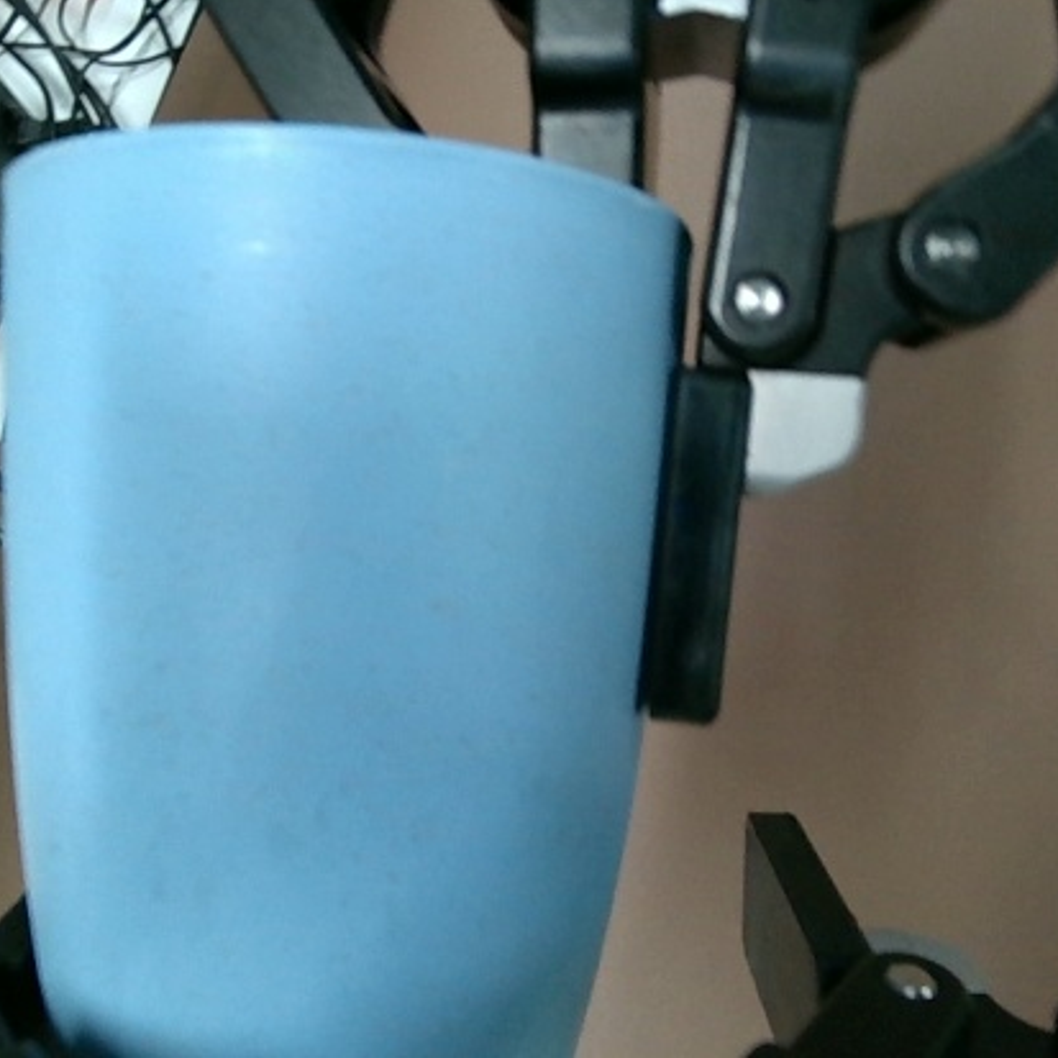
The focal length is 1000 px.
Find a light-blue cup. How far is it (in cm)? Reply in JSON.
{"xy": [341, 377], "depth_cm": 8.8}
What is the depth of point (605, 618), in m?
0.105
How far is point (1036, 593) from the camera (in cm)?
44.8
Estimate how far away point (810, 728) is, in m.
0.442
